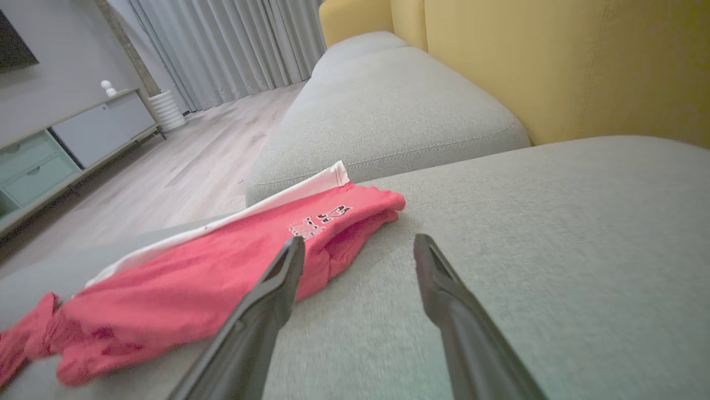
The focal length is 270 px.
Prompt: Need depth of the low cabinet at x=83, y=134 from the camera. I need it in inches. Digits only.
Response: 72.5

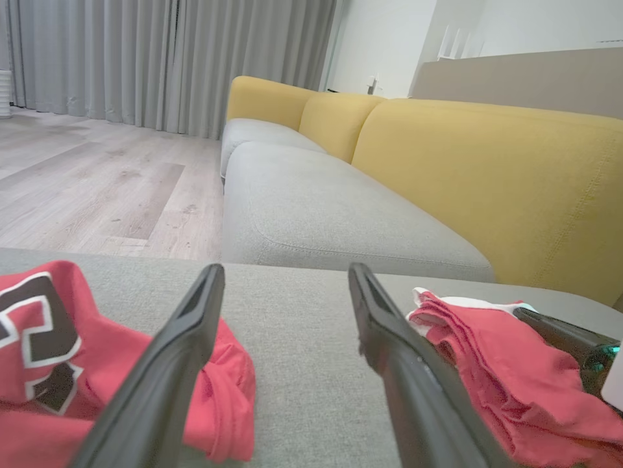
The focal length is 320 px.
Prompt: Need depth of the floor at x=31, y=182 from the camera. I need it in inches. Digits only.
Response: 52.0

